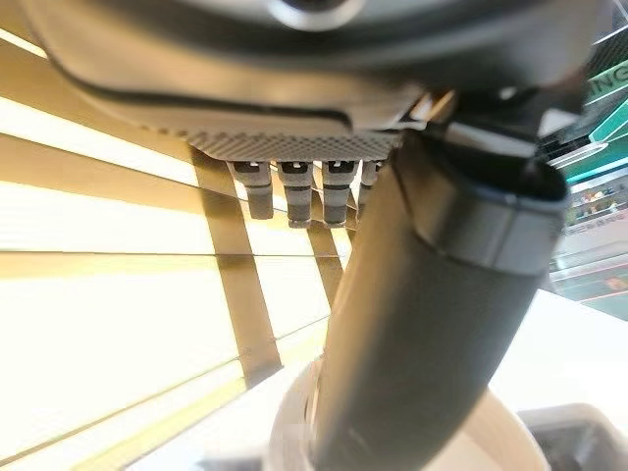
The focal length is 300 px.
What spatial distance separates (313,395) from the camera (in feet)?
0.58

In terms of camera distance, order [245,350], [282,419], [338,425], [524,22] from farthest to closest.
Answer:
[245,350]
[282,419]
[338,425]
[524,22]

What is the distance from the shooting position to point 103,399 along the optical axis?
44.9 cm

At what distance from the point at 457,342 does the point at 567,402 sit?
251 mm

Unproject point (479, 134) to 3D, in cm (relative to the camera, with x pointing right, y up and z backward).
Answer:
(2.7, 2.0, -5.4)

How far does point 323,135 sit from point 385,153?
1.7cm

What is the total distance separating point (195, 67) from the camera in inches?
1.88

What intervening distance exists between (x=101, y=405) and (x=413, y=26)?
0.59 m

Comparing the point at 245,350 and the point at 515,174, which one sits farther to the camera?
the point at 245,350

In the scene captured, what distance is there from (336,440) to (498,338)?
5.2 centimetres

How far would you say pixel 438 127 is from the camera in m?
0.06

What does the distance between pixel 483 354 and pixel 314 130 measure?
5.9 centimetres

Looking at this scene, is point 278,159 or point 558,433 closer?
point 278,159

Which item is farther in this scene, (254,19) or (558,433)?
(558,433)

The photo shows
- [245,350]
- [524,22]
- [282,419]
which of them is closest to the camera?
[524,22]

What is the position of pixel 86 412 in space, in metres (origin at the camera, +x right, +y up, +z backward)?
(-0.343, -0.236, -0.424)

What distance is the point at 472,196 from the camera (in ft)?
0.16

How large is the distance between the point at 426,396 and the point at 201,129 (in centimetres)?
7.6

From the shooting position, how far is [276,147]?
3.03 inches

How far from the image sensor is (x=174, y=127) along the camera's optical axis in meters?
0.06

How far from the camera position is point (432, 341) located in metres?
0.06

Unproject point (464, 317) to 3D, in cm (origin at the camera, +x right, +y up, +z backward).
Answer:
(2.6, -1.4, -5.8)

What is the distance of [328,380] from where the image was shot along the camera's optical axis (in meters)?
0.08
